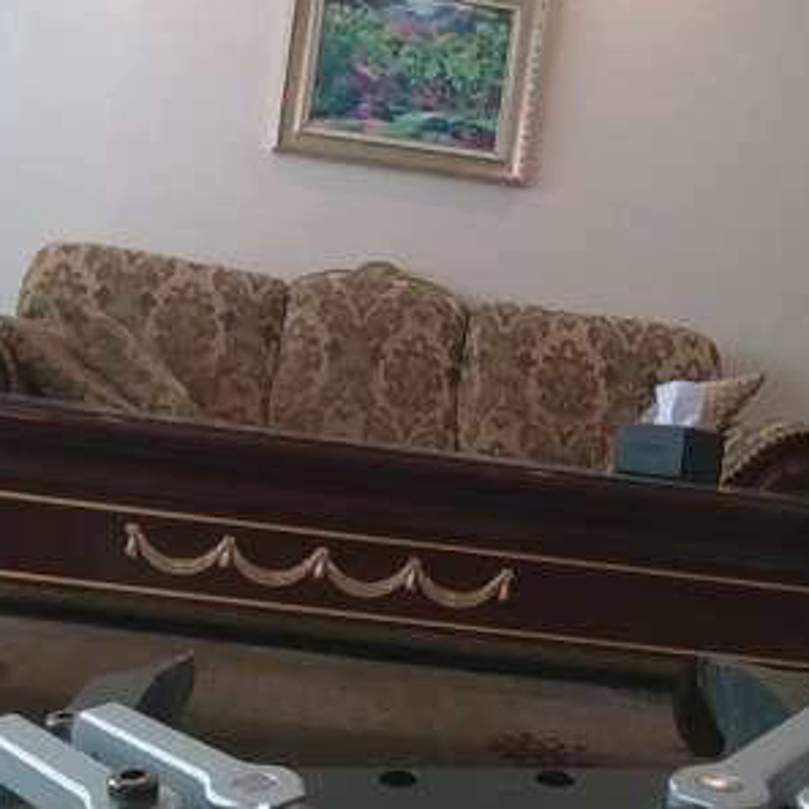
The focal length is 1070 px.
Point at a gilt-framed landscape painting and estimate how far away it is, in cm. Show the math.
Pixel: (415, 58)
Edge pixels: (294, 49), (536, 84)
Size in pixels = √((536 − 294)² + (84 − 49)²) = 245 px
Actual size ≈ 78.3 cm
Depth = focal length × actual size / size in pixels = 1070 × 78.3 / 245 = 342.0 cm
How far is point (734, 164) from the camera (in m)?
3.47
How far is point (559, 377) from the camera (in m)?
3.10
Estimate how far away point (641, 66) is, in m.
3.45
